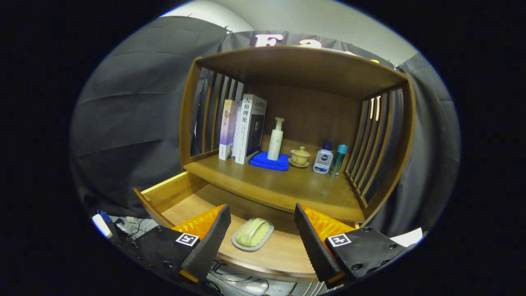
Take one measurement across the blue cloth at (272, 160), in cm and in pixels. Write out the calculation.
Actual span ≈ 12.6 cm
Edges: (252, 158), (288, 163)
Span in pixels = √((288 − 252)² + (163 − 158)²) = 36 px
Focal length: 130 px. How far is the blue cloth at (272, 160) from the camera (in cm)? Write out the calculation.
Depth = focal length × actual span ÷ span in pixels = 130 × 12.6 ÷ 36 = 45.5 cm
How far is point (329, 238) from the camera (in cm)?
6.5
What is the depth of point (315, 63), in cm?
23.6
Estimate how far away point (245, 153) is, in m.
0.45
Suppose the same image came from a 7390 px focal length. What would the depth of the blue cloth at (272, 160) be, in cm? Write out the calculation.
Depth = focal length × actual span ÷ span in pixels = 7390 × 12.6 ÷ 36 = 2586.5 cm
